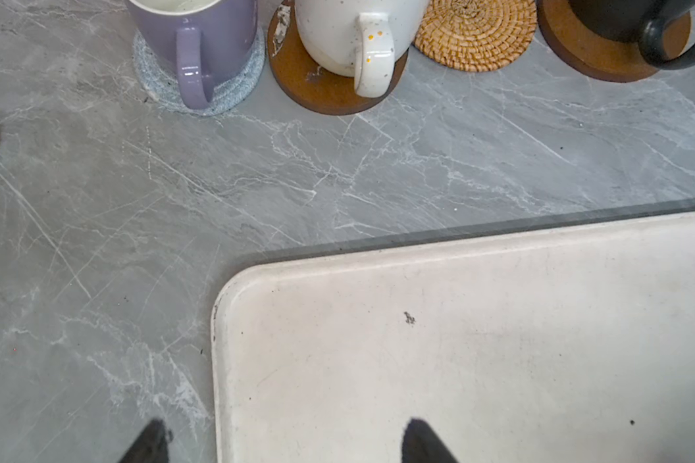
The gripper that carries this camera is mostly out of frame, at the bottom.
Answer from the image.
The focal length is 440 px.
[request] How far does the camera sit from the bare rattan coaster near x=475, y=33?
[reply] ~34.7 centimeters
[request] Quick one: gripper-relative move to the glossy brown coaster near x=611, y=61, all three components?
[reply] 24.1 centimeters right, 2.2 centimeters up, 27.4 centimeters forward
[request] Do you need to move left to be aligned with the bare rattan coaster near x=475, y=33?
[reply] no
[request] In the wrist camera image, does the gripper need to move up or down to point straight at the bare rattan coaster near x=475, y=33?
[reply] up
